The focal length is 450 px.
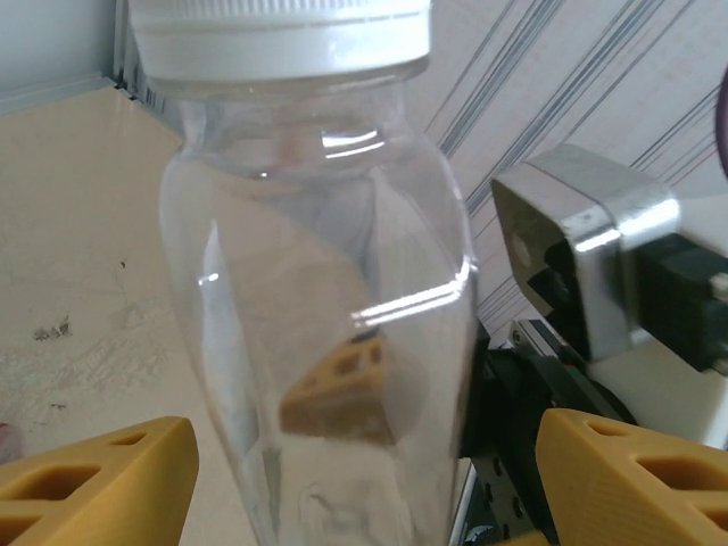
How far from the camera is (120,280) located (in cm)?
46.9

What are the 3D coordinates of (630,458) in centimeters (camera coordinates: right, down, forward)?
(4.2, 2.9, 6.9)

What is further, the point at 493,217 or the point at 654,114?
the point at 493,217

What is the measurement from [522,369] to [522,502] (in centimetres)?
4.2

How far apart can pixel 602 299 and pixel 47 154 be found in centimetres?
62.5

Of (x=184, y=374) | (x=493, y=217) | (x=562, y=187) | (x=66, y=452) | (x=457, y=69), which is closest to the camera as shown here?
(x=66, y=452)

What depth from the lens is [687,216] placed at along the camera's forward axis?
0.088 metres

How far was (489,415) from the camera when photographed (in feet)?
0.544

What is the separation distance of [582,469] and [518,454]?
81mm

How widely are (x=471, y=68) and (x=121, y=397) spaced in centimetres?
49.8

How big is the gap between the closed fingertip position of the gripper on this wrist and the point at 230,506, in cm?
35.7

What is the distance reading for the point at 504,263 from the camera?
0.612 meters

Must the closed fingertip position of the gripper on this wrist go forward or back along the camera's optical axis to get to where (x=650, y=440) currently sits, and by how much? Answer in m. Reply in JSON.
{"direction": "back", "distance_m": 0.020}

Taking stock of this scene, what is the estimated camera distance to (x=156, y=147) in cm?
61.3

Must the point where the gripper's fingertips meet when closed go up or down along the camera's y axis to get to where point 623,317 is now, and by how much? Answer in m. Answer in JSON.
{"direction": "up", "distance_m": 0.024}

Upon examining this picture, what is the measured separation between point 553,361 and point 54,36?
30.94 inches

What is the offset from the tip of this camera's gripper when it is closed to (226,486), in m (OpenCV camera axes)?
(-0.119, 0.159, 0.300)

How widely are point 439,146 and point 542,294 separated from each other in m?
0.480

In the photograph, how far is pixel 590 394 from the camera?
5.09 inches

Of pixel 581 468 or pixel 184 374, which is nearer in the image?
pixel 581 468

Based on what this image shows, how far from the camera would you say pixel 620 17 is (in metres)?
0.423

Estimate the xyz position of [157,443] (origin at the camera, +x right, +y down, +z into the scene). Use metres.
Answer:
(-0.036, 0.031, 0.078)

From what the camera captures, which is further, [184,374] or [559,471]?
[184,374]

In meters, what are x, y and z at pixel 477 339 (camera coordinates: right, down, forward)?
(0.043, 0.025, 0.160)

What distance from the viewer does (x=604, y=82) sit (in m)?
0.455

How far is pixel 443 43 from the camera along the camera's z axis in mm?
499

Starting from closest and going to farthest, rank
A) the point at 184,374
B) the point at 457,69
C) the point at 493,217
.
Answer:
1. the point at 184,374
2. the point at 457,69
3. the point at 493,217
